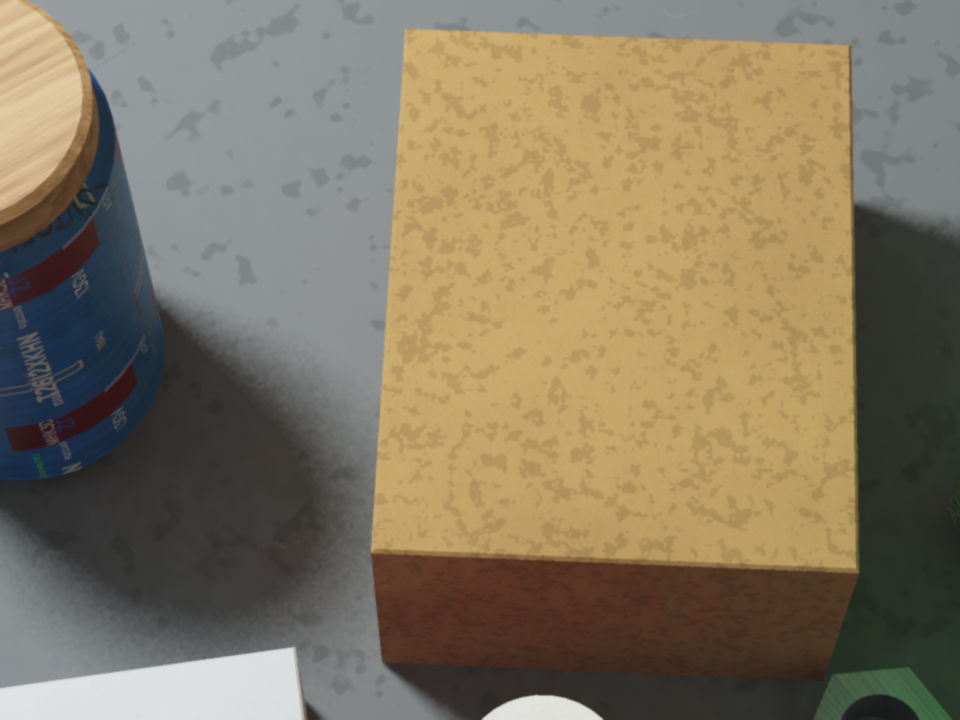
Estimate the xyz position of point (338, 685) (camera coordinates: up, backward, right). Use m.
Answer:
(-0.080, -0.688, -0.035)

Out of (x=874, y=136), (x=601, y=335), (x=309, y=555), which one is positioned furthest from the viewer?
(x=874, y=136)

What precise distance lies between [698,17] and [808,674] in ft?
0.633

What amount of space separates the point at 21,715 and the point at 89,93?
14.6 cm

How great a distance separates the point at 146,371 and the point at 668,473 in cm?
14.5

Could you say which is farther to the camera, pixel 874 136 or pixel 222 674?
pixel 874 136

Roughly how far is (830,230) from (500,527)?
108mm

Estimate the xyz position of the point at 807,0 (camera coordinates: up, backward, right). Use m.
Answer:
(0.099, -0.772, 0.090)

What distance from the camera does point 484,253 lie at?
2.147ft

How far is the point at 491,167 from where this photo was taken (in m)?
0.664

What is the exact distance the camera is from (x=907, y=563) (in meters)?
0.701

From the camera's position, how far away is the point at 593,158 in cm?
66.5

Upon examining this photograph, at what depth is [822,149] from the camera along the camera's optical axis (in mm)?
666

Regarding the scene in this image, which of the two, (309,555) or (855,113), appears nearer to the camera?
(309,555)

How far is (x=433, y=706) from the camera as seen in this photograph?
2.248 ft

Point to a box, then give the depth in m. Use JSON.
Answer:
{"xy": [619, 357], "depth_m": 0.643}

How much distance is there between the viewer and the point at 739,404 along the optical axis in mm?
638

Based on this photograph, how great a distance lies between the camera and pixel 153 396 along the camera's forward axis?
71.3 centimetres
